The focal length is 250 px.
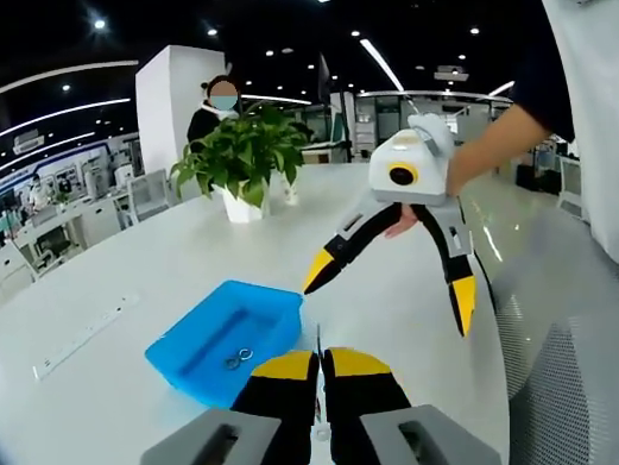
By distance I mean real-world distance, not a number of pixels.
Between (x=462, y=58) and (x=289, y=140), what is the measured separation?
5.07 m

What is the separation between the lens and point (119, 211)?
207.2cm

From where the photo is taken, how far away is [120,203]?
211.6 cm

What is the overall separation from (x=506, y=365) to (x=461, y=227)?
0.20 metres

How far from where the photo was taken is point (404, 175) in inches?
8.15

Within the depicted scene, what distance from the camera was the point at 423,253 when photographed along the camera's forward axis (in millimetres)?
450

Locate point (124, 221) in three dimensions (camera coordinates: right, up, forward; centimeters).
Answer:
(-199.4, 12.3, 216.4)

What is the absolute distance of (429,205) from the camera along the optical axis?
225 millimetres

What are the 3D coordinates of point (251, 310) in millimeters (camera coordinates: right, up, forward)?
(-83, -110, 337)

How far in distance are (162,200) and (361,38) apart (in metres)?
3.77

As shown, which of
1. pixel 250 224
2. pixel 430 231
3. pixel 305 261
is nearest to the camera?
pixel 430 231

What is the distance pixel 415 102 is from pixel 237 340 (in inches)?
239.06

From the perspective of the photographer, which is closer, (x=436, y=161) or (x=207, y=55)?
(x=436, y=161)

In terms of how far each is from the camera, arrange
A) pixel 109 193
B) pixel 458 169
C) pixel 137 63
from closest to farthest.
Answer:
1. pixel 458 169
2. pixel 109 193
3. pixel 137 63

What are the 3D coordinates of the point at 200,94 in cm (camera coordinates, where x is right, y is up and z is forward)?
(-151.5, 189.1, 284.6)

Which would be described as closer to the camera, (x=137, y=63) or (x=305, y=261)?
(x=305, y=261)

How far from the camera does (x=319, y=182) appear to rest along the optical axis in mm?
1188

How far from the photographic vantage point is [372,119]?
5288mm

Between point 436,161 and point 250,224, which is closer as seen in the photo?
point 436,161

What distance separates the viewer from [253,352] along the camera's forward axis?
27.2 centimetres

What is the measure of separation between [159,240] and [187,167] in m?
0.25

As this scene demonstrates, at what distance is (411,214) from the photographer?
0.27 meters

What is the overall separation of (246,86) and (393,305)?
5.67 meters
